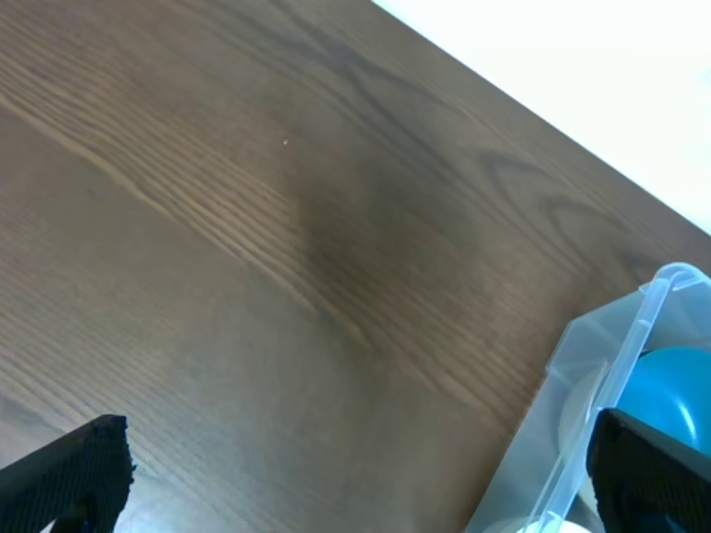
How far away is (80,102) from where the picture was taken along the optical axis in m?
0.45

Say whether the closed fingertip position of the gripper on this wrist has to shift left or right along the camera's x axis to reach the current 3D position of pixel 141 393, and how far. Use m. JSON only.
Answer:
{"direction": "left", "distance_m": 0.173}

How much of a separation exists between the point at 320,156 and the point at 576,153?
0.31 m

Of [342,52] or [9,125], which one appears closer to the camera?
[9,125]

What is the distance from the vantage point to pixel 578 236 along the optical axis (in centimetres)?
54.1

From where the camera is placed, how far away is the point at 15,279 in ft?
1.28

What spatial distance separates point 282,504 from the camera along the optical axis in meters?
0.39

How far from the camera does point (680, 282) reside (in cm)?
38.5

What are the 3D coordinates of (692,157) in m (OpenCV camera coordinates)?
(0.365, -0.118, 0.522)

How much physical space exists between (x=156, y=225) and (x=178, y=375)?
0.445 feet

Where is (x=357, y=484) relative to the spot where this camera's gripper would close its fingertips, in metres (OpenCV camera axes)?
(0.004, 0.153, 0.315)

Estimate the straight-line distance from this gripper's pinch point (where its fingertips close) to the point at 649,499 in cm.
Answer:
5.2

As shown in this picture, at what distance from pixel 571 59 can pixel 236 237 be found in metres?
0.39

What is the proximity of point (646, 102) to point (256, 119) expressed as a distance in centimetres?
40.2

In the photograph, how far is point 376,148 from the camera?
51.0 cm

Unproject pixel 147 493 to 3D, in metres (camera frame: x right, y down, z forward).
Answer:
(-0.163, 0.178, 0.371)

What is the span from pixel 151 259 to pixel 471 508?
0.36m

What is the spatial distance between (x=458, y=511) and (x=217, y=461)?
0.706 feet

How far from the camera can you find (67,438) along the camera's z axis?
82 mm

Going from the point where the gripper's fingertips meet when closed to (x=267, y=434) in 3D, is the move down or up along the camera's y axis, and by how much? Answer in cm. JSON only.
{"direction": "down", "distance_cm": 10.8}

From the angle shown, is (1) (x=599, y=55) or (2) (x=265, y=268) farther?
(1) (x=599, y=55)

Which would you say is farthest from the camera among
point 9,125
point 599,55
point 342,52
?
point 342,52

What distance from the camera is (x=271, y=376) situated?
1.374 feet

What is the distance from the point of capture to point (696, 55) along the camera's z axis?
43.9 centimetres

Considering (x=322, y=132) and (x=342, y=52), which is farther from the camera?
(x=342, y=52)

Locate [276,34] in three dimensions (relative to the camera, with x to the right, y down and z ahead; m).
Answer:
(-0.087, -0.252, 0.521)

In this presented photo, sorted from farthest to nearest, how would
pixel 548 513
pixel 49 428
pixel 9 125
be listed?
pixel 9 125, pixel 49 428, pixel 548 513
